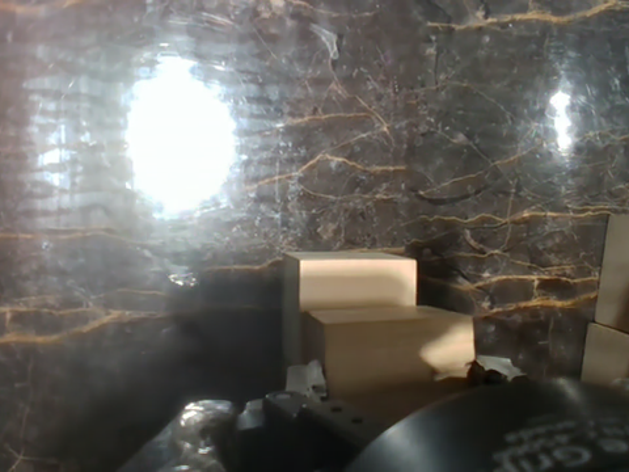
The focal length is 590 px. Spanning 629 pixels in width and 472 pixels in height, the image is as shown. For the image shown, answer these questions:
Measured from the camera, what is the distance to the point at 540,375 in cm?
31.8

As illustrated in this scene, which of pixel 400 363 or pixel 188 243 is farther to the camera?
pixel 188 243

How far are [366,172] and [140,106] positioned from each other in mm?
111

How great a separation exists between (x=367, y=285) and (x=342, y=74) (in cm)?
10.9

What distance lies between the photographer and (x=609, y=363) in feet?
1.00

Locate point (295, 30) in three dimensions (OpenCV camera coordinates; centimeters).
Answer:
(-0.9, -9.8, 28.4)

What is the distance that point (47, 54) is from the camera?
26.1cm

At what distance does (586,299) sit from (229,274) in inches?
7.46

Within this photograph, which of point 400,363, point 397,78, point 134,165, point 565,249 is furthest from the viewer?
point 565,249

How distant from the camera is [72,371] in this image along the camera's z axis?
0.881 ft

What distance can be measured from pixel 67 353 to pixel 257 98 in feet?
0.48

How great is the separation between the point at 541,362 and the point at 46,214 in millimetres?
258

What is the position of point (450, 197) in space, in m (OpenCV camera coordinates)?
(0.069, -0.020, 0.303)

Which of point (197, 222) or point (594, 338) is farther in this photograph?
point (594, 338)

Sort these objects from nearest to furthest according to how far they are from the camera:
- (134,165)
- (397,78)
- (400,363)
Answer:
(400,363) → (134,165) → (397,78)

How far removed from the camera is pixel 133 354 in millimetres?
274

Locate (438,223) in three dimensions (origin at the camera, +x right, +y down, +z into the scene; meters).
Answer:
(0.063, -0.006, 0.303)

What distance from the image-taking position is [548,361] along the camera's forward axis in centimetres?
31.9

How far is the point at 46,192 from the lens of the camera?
0.26m

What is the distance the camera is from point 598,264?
0.32 meters

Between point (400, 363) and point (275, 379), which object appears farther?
point (275, 379)

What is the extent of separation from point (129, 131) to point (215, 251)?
2.66 inches

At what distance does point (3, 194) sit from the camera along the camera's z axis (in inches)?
10.22
